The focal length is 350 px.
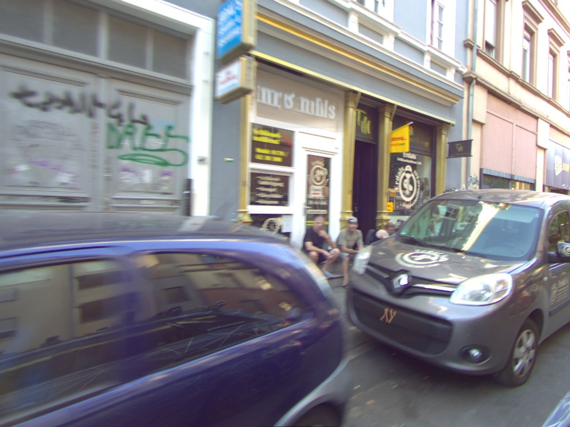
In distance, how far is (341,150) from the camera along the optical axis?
697 centimetres

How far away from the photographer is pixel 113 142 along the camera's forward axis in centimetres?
461

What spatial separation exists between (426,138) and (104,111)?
7.48 metres

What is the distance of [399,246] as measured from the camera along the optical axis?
12.6 feet

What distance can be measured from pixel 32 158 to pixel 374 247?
4.00 m

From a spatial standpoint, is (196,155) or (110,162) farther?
(196,155)

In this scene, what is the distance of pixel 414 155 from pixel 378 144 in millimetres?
1449

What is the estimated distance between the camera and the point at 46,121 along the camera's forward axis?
4.20 meters

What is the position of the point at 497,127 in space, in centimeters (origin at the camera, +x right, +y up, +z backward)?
(668, 259, -1075)

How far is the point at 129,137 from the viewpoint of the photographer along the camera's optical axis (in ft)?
15.5

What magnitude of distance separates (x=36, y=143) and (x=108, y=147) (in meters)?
0.73

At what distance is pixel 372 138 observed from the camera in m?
7.66

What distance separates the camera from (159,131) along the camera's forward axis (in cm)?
493

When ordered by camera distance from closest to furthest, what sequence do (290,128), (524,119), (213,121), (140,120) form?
1. (140,120)
2. (213,121)
3. (290,128)
4. (524,119)

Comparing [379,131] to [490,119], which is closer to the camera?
[379,131]

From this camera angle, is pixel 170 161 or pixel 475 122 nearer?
pixel 170 161

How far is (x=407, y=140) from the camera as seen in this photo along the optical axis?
7.31m

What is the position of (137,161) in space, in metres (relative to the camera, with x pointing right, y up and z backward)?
(-1.94, 0.66, -4.77)

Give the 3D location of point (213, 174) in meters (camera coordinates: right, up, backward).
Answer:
(-1.03, 0.54, -5.18)

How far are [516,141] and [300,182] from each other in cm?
920

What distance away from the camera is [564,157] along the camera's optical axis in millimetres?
14957

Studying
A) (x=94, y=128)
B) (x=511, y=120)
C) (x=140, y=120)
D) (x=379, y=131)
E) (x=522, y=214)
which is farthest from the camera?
(x=511, y=120)

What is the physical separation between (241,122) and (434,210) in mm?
3039
